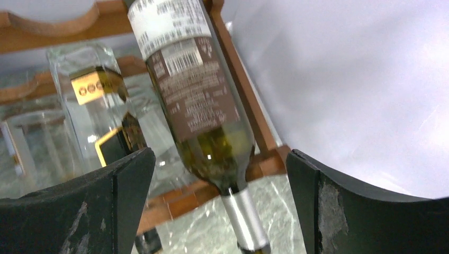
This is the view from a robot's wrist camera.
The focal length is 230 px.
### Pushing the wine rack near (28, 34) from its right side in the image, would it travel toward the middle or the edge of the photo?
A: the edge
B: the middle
A

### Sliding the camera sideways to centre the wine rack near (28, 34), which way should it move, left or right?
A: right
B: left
B

